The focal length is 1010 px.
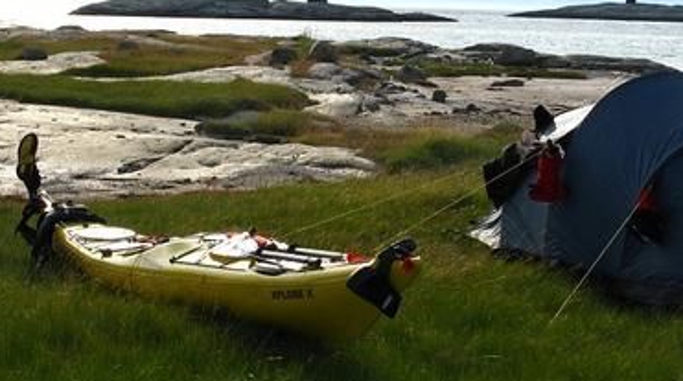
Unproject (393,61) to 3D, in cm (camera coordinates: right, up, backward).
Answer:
(365, 914, -7112)

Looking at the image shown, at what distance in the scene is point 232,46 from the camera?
243 feet

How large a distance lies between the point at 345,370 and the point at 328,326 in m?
0.40

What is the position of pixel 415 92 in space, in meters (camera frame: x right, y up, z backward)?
(3.20, 4.24, -43.51)

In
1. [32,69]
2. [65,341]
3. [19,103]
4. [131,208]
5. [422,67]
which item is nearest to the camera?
[65,341]

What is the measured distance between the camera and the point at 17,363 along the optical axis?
7.84 meters

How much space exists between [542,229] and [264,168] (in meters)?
10.7

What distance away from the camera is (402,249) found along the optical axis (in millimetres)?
8068

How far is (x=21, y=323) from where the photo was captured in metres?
8.48

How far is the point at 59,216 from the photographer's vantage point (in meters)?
11.9

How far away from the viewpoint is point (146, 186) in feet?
68.3

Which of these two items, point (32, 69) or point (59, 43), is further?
point (59, 43)

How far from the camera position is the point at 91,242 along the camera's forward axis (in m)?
11.1

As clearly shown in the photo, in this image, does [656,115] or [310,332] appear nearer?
[310,332]

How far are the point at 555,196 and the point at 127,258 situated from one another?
17.3 feet

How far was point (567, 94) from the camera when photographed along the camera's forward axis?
4866 cm

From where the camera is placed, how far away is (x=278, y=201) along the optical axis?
16.8 meters

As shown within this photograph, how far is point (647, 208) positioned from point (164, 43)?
62886 mm

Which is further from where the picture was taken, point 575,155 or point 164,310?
point 575,155

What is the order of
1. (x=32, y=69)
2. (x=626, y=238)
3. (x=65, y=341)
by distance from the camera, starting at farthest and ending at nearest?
(x=32, y=69) > (x=626, y=238) > (x=65, y=341)

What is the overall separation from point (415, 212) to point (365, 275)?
7.72m

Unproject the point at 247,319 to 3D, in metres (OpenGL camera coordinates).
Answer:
(-0.79, -1.10, -8.73)

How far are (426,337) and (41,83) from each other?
30.7 meters
